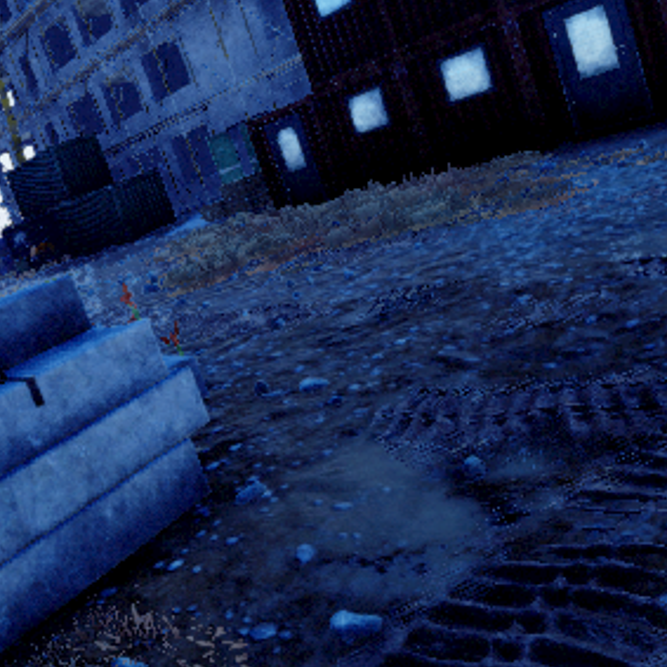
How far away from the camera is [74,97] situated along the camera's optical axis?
37.8 meters

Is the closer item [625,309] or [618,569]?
[618,569]

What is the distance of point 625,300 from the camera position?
591 cm

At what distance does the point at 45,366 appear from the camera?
4.00m

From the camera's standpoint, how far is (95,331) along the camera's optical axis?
4610 millimetres

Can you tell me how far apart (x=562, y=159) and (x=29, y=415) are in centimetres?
1116

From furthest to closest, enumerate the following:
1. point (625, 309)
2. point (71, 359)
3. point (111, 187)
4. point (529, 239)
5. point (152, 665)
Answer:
1. point (111, 187)
2. point (529, 239)
3. point (625, 309)
4. point (71, 359)
5. point (152, 665)

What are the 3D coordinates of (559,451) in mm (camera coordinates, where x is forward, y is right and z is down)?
(4241, 1105, 593)

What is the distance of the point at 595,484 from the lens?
3.69 m

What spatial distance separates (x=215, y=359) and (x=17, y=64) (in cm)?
3995

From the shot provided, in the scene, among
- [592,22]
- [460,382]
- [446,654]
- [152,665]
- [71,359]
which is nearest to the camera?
[446,654]

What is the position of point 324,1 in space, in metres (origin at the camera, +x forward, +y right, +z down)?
(16.29, -0.30, -7.23)

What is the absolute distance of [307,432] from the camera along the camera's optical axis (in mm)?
5098

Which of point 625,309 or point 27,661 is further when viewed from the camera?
point 625,309

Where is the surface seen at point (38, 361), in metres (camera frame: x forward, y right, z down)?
(4.21, -1.75, 0.17)

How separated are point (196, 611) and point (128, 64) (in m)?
34.7

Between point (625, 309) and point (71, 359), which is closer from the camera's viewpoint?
point (71, 359)

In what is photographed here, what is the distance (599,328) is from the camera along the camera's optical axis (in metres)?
5.72

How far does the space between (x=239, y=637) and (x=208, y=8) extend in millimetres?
30094

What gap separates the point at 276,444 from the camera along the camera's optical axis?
506 centimetres

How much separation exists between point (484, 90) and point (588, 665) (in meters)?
13.6

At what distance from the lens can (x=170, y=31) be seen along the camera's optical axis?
102 ft

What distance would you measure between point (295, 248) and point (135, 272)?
6.77 metres
